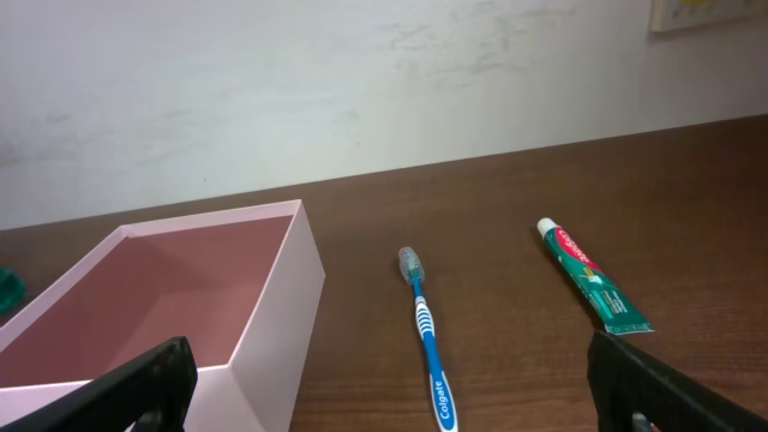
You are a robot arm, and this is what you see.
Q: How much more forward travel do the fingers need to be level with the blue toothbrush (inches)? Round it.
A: Along the gripper's pointing direction, the blue toothbrush lies ahead of the fingertips by 6 in.
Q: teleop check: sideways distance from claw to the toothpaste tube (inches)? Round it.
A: Compared with the fingertips, the toothpaste tube sits off to the side by 7 in right.
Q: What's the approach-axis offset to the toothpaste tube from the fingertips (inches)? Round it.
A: The fingertips would come level with the toothpaste tube after a forward move of 8 in.
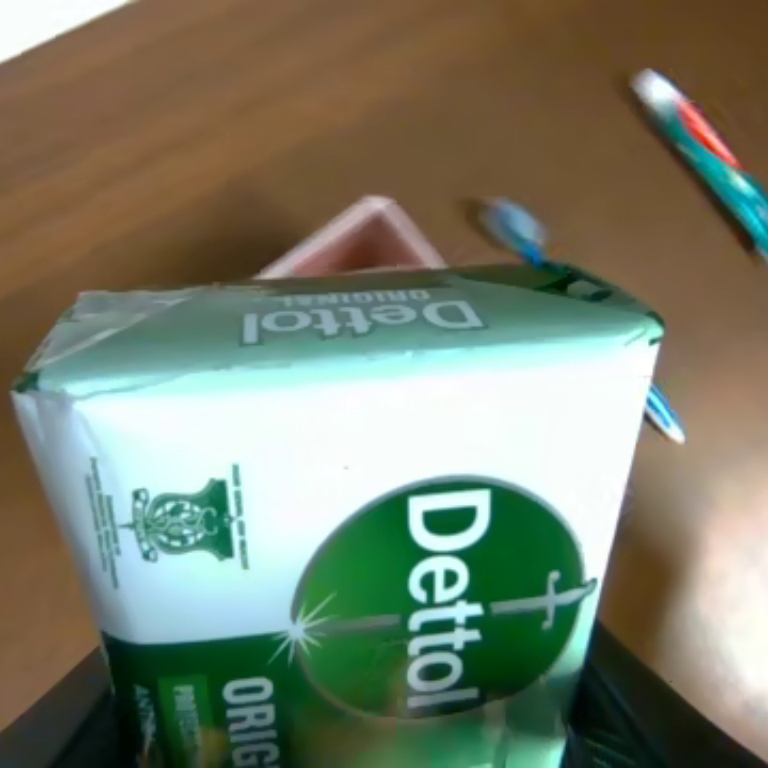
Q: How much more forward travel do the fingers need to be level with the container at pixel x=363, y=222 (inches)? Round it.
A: Along the gripper's pointing direction, the container lies ahead of the fingertips by 12 in.
